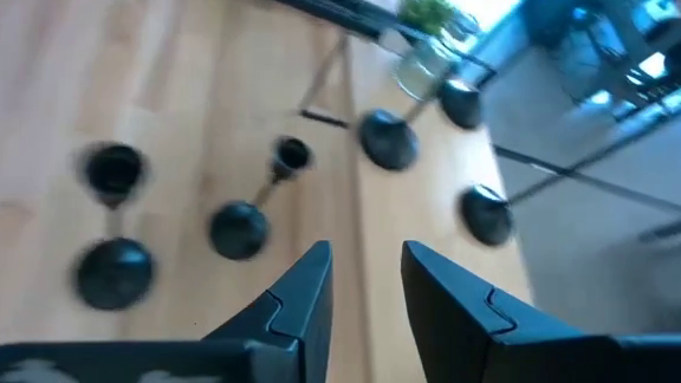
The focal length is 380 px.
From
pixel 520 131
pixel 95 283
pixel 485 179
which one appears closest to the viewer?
pixel 95 283

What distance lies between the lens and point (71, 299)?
0.335m

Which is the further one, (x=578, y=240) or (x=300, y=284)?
(x=578, y=240)

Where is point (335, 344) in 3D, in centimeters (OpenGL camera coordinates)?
(-0.6, -17.0, -42.4)

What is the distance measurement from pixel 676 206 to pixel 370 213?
374.8 centimetres

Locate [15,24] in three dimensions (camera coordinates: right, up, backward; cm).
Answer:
(-35.9, 18.5, -42.2)

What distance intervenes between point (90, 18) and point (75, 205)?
0.820ft

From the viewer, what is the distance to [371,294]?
309mm

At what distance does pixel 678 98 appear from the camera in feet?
10.384

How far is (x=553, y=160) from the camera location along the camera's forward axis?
2490mm

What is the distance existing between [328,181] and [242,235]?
0.498ft

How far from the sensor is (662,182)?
3.078 meters

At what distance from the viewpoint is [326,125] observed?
0.566 metres

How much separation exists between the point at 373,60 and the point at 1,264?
410 millimetres

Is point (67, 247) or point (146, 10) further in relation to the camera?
point (146, 10)

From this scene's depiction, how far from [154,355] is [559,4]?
3.736 metres

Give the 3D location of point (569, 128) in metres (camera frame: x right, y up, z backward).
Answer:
(1.670, 0.461, -2.795)

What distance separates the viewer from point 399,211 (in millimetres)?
363

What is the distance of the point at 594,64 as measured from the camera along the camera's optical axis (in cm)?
308.3

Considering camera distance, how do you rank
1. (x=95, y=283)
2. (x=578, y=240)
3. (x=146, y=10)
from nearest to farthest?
1. (x=95, y=283)
2. (x=146, y=10)
3. (x=578, y=240)

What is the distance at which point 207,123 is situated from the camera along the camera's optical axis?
478mm

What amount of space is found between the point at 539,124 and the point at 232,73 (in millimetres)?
2589

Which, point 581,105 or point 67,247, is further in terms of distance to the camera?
point 581,105
